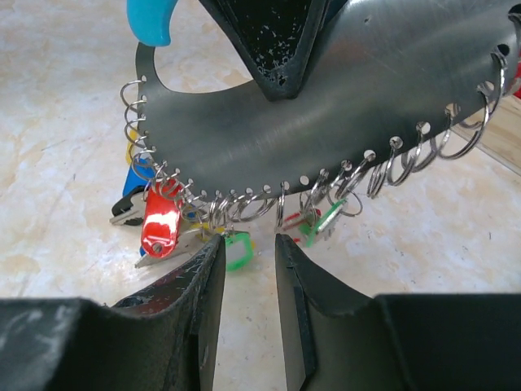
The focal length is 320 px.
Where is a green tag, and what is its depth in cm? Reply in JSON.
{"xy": [245, 252], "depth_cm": 20.7}
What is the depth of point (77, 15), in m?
0.387
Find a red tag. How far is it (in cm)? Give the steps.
Position in the image: (161, 221)
Edges: (144, 218), (179, 223)
Size in the image = √((179 - 144)² + (223 - 218)²) = 35 px
Actual size ≈ 2.1 cm
Distance from the camera = focal length × actual size / size in the image = 320 × 2.1 / 35 = 19.2 cm
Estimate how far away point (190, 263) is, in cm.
10.6
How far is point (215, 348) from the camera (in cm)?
11.0
